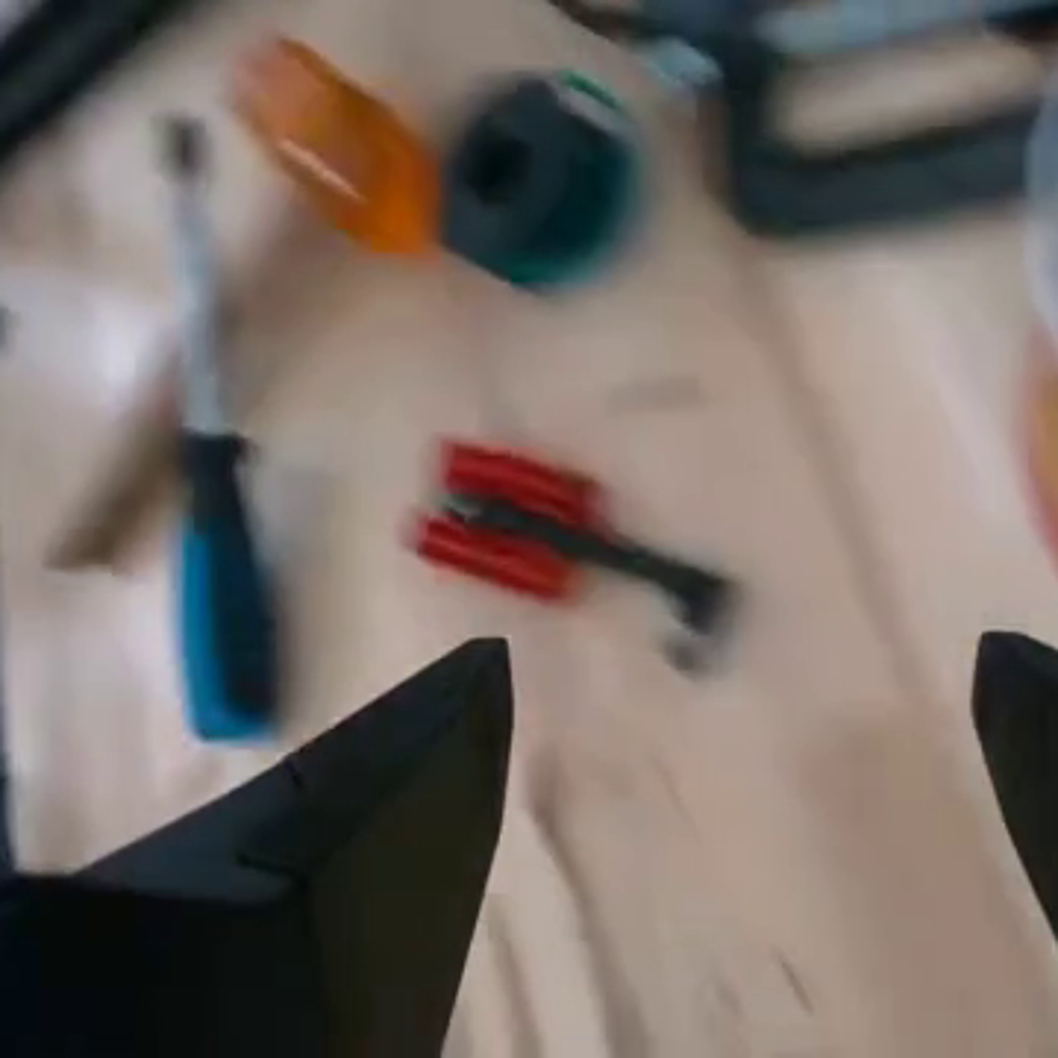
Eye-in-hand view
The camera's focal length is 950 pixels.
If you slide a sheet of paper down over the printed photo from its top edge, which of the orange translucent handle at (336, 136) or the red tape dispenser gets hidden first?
The orange translucent handle
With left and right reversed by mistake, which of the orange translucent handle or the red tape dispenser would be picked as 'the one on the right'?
The orange translucent handle
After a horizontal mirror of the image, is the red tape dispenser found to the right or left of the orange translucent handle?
Left
